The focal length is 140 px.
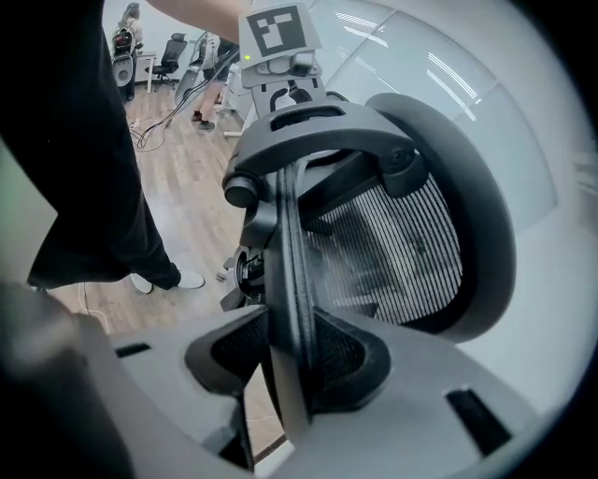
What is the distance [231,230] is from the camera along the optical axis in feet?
3.74

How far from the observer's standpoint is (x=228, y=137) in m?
1.62

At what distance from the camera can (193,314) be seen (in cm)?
75.1

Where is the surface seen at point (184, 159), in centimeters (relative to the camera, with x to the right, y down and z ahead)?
(-117.4, -83.4, 115.3)

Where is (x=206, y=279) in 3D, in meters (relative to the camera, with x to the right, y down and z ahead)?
(-0.638, 0.295, 0.891)

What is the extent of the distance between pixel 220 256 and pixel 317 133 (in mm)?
1104

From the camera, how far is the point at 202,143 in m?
1.35

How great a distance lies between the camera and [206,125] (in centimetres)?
144.8

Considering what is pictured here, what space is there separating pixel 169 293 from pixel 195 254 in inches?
13.19

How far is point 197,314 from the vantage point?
30.06 inches

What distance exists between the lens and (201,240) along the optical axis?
97.8cm

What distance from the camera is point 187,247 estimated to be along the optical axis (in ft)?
2.96

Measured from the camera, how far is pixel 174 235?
879 millimetres

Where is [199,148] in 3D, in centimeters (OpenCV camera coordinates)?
(-112.8, -105.9, 130.8)

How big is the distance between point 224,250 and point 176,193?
2.300ft
